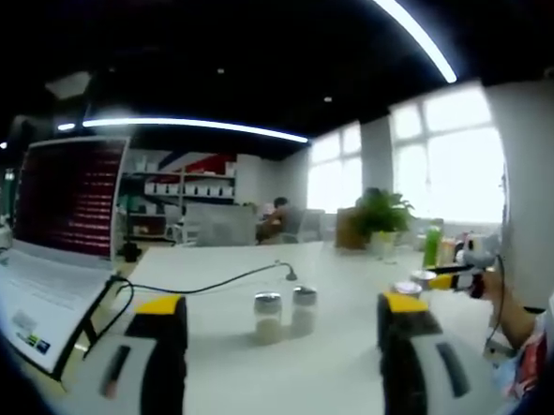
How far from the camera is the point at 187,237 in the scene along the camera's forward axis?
2.242 m

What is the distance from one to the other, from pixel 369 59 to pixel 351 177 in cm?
210.7

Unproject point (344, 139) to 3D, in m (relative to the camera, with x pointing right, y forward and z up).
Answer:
(1.312, 3.517, 1.348)

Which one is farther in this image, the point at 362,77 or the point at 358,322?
the point at 362,77

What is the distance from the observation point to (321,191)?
4.130 m

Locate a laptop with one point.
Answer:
(53,237)

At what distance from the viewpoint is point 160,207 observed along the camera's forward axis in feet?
14.381

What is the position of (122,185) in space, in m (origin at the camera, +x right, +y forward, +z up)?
(-3.238, 3.134, 0.484)

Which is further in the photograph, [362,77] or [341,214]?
[362,77]

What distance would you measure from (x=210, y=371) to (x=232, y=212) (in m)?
1.453

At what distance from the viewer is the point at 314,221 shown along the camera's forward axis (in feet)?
7.622

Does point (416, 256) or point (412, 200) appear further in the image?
point (412, 200)

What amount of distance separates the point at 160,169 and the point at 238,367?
17.412ft

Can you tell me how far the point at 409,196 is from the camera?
2.288 metres

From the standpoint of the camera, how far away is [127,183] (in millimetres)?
3337

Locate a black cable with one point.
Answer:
(213, 287)

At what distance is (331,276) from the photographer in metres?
0.650

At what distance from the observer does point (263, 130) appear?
3.726 m

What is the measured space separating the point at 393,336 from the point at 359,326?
1.118ft
